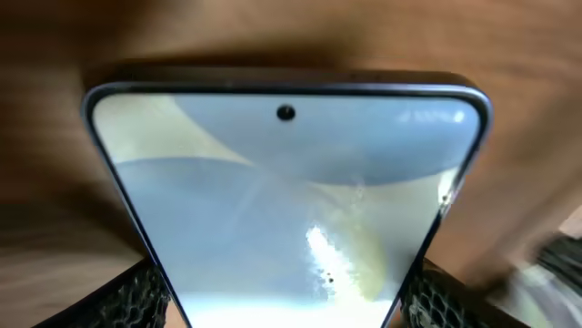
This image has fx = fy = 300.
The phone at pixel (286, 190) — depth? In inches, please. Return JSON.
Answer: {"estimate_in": 2.4}
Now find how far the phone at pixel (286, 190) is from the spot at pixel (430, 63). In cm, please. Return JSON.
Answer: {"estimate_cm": 7.0}
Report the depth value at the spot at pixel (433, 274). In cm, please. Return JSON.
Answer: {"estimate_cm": 7.9}
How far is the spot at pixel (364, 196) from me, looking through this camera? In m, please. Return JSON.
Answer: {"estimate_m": 0.062}
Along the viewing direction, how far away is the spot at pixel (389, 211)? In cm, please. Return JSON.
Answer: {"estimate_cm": 6.4}
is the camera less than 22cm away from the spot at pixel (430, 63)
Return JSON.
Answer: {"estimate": true}
